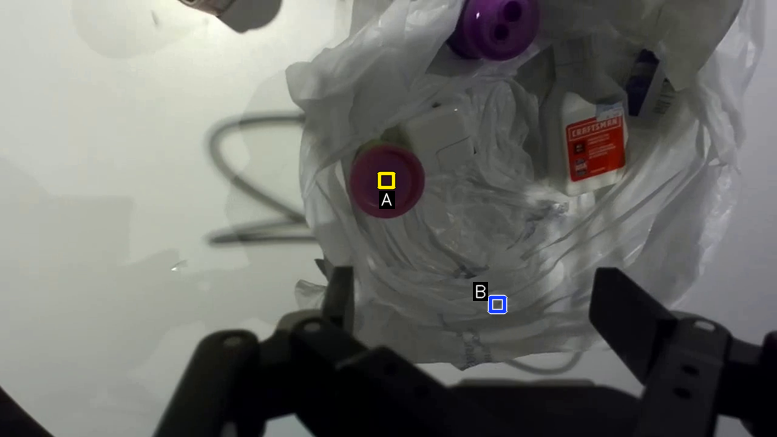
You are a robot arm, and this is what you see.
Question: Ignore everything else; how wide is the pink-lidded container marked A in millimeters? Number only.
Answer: 51

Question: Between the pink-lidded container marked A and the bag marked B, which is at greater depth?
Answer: bag

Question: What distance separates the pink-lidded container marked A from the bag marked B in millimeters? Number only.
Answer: 154

